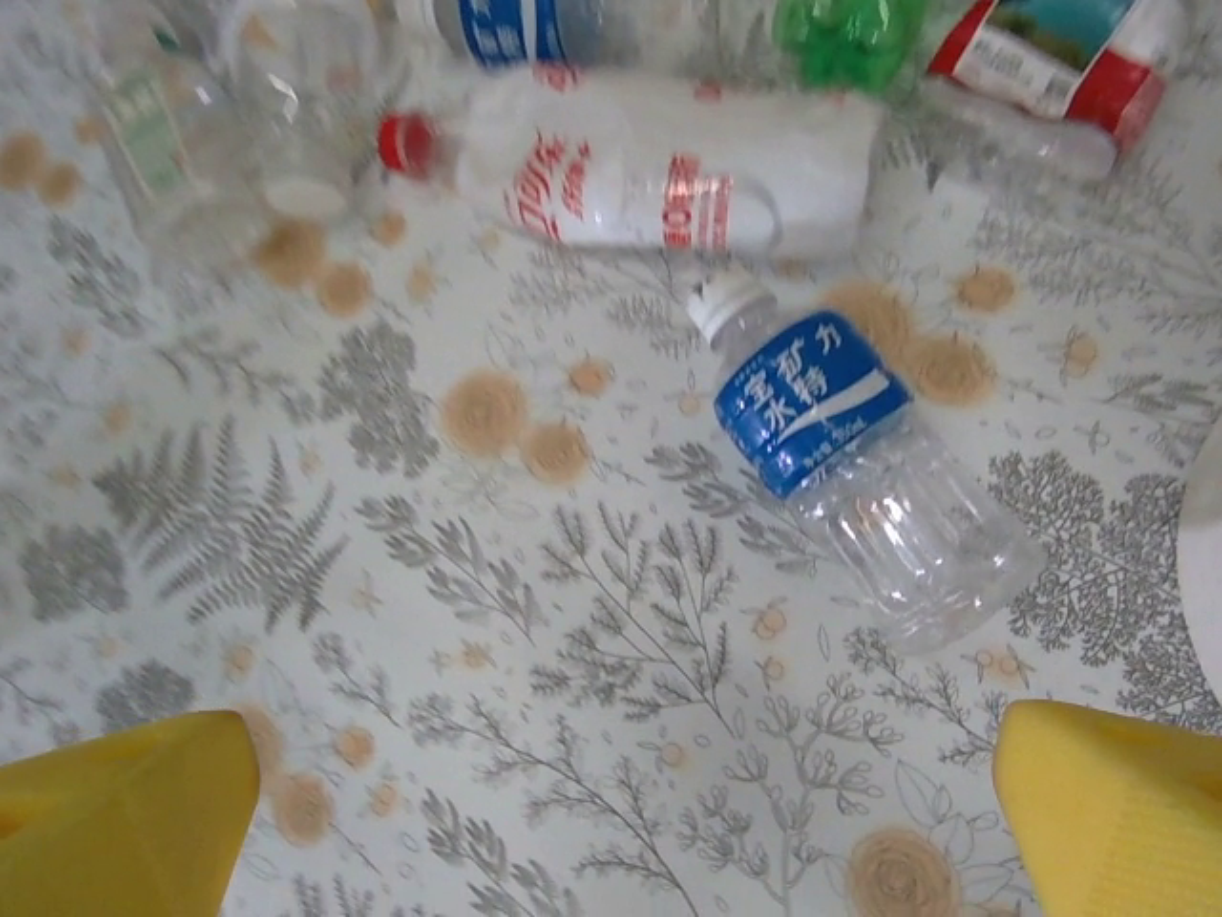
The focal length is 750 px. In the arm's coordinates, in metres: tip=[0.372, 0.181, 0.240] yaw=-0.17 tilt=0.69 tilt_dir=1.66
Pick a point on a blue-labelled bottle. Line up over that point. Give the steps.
Blue-labelled bottle: pixel (818, 417)
Where the gripper would land: (732, 661)
Gap right in the image ≈ 0.037 m
Gap up in the image ≈ 0.085 m
Image right, in the arm's axes = (cos(yaw), sin(yaw)) = (cos(-0.17), sin(-0.17)) = (0.986, -0.169)
Image up, in the arm's axes = (-sin(yaw), cos(yaw)) = (0.169, 0.986)
Move = gap right × image right + gap up × image up = 0.037 × (0.986, -0.169) + 0.085 × (0.169, 0.986) = (0.051, 0.078) m
Goal = tip + move = (0.372, 0.181) + (0.051, 0.078) = (0.423, 0.259) m
Length of the move = √(0.051² + 0.078²) = 0.093 m
Already lined up (within 0.02 m)? 0.093 ≥ 0.02, so no
